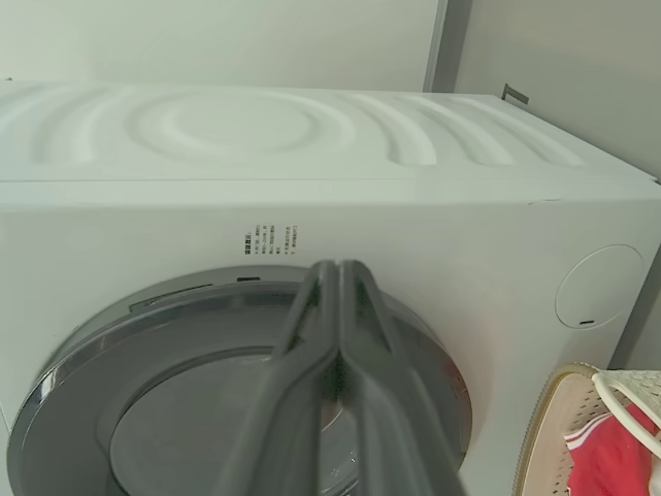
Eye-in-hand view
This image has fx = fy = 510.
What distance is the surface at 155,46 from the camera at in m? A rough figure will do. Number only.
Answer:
0.78
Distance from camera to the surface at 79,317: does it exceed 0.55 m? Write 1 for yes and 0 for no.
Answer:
0
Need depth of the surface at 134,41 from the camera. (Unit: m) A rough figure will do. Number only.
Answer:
0.77
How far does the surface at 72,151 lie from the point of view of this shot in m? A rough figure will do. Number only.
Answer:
0.35
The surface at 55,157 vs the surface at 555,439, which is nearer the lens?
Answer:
surface at 55,157
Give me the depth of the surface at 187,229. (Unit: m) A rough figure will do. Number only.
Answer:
0.30
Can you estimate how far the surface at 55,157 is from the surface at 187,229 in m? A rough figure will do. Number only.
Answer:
0.12
